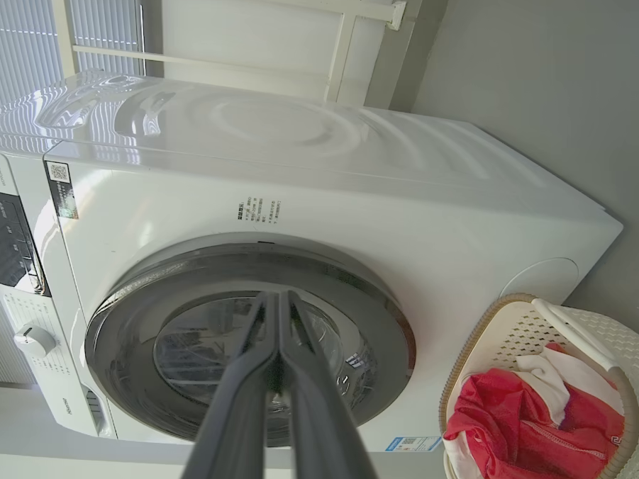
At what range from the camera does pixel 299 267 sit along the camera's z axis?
400 millimetres

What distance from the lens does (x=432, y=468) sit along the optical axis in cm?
81.2

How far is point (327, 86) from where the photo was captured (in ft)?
4.257

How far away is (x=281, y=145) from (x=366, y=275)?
0.744 feet

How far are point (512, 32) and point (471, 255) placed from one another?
0.589 meters

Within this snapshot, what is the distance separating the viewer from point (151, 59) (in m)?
1.215

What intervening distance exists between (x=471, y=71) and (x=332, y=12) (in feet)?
1.821

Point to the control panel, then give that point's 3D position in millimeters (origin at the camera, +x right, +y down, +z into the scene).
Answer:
(3, 237), at (-398, -6, 383)

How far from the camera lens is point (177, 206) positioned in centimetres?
39.3

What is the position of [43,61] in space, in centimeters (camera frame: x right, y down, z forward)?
(-92.7, -61.1, 108.4)

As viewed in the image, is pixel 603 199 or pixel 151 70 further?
pixel 151 70

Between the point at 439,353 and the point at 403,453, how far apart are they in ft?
1.107

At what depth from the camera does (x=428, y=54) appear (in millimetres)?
1141

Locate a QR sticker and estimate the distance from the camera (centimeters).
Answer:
[61, 190], 36.1 centimeters

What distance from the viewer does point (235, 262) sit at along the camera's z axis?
0.379 meters

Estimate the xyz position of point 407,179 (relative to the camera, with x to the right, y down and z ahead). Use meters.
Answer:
(0.110, -0.076, 0.480)

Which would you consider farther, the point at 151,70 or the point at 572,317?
the point at 151,70

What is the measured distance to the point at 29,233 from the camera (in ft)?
1.252

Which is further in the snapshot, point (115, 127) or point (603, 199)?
point (603, 199)
